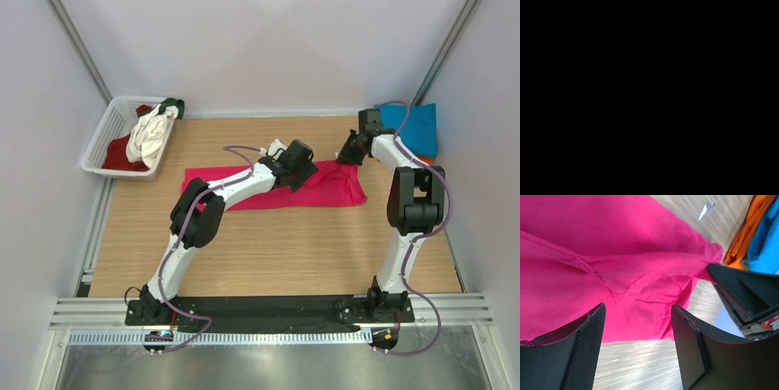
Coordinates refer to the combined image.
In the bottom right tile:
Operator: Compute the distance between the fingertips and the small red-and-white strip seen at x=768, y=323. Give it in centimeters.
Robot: Approximately 12.2cm.
